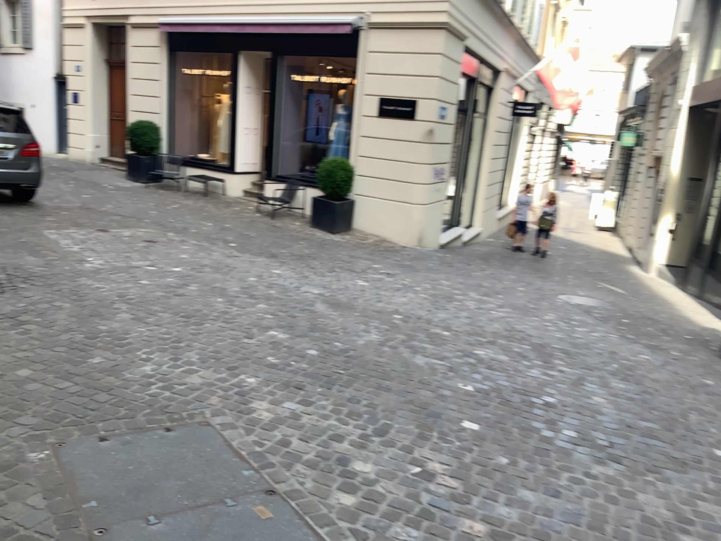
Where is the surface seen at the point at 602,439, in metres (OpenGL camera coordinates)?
(1.40, -0.95, -3.39)

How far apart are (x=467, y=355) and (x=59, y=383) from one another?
290cm

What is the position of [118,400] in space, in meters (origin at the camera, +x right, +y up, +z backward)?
(-1.23, -0.67, -3.12)

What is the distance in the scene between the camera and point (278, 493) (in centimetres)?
243

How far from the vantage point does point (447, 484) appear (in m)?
2.66

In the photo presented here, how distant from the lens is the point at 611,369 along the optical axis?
4918 mm

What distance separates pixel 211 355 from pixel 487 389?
1.84m

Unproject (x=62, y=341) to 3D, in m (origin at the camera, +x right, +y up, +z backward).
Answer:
(-1.89, -0.45, -3.87)

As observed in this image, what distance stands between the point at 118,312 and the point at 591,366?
3799 mm

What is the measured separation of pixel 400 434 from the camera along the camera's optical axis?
3121mm

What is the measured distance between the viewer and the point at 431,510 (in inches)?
96.0

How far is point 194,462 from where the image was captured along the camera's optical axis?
8.51 ft

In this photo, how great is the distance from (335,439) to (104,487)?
109cm

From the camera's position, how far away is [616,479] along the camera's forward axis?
9.58 ft

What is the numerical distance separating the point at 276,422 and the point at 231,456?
16.8 inches

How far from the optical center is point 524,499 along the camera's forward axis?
2621mm

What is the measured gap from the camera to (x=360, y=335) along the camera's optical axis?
486 centimetres
